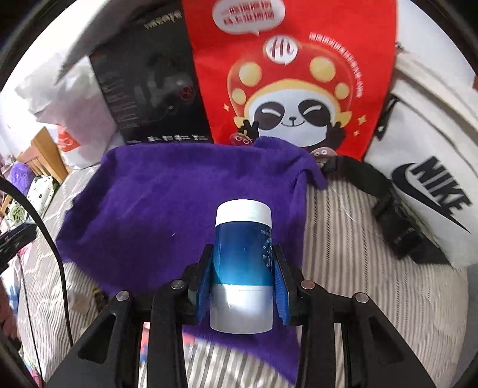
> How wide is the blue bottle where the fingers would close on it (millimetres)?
34
